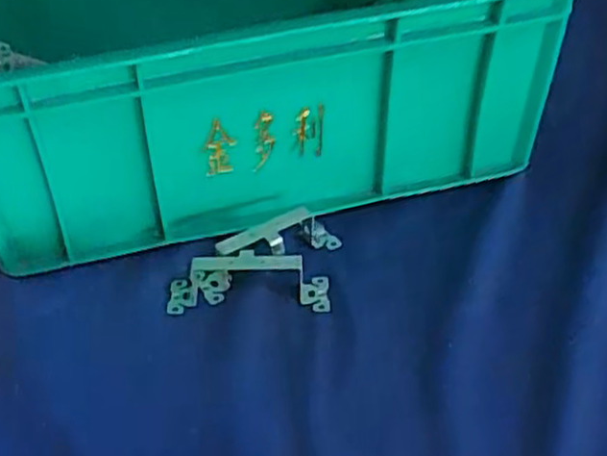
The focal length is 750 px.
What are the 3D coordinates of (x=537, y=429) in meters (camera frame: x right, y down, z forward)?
(0.127, 0.111, 0.415)

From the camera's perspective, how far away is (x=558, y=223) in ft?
1.751

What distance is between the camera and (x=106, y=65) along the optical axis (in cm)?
43.8

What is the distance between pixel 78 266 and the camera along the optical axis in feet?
1.670

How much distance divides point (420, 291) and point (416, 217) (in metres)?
0.073

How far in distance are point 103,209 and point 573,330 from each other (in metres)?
0.307

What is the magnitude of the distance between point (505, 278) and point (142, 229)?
0.804 feet

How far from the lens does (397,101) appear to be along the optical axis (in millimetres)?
517

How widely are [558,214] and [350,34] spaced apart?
0.652ft

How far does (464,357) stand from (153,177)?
232mm

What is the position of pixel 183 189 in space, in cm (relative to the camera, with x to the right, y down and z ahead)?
(-8.3, -2.6, 51.5)

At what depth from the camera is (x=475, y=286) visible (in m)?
0.493

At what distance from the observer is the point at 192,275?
490 mm

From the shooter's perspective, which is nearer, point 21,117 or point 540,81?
point 21,117

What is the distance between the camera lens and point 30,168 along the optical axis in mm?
466

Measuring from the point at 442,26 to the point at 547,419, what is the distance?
241 mm

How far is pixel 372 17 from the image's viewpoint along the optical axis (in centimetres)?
45.6

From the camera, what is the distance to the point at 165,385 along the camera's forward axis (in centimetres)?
51.1

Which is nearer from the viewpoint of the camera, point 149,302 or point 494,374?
point 494,374

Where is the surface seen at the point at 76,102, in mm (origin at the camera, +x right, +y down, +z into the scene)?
(-134, -73, 442)
